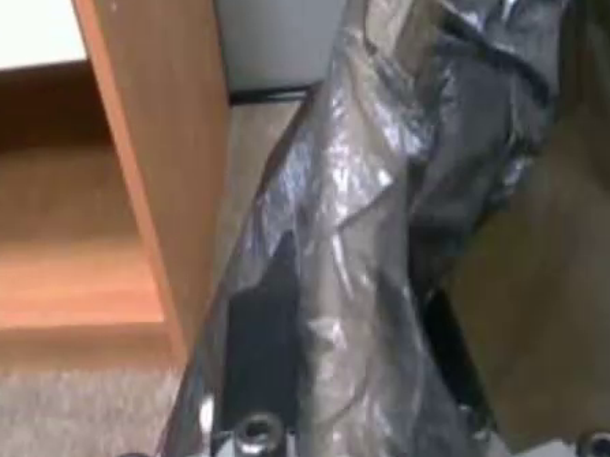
Q: Which is more close to camera, the point at (208,188) or the point at (73,18)?
A: point at (73,18)
Q: Distance between the point at (11,355) and the point at (208,188) please
(in m) Number only.
A: 0.240
Q: From where this photo was taken, how far away is the point at (47,433)? (in m) Number only.
A: 0.640
Q: How far apart, point to point, are the point at (73,18) and the point at (47,433)? (in m) Number only.
A: 0.341
Q: Distance from the point at (109,42) to the point at (234,12)? (in m) Number only.
A: 0.330
Q: quick check: the point at (36,87) or the point at (109,42) closer to cam?
A: point at (109,42)
